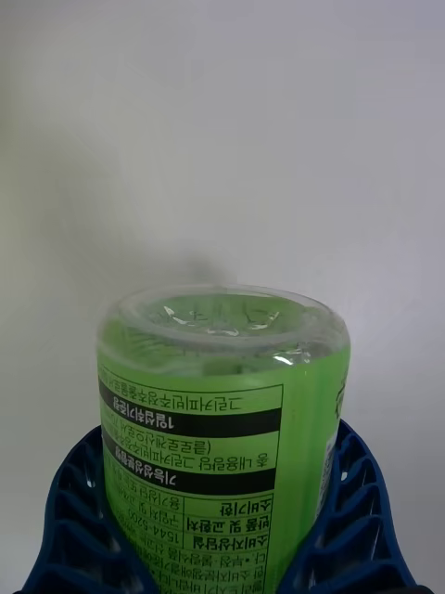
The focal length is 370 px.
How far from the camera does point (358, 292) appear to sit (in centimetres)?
17.5

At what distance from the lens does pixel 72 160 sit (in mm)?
179

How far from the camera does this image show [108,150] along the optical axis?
17.8cm

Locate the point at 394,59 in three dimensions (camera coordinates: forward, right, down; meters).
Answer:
(0.172, 0.083, -0.114)

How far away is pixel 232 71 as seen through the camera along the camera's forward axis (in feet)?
0.575

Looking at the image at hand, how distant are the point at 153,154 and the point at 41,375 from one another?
125 mm

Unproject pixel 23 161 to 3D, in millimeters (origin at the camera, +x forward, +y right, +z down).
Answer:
(180, -98, -69)

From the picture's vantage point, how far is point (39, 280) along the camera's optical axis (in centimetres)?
18.3

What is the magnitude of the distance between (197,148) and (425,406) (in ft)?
0.547

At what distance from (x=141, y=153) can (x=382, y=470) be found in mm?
196

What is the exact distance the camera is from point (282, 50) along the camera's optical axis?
17.4 cm

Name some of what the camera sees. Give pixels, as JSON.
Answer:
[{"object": "bottle", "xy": [223, 399]}]

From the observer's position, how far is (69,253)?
0.182 meters

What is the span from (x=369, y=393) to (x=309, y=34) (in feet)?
0.574

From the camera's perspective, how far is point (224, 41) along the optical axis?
0.573ft
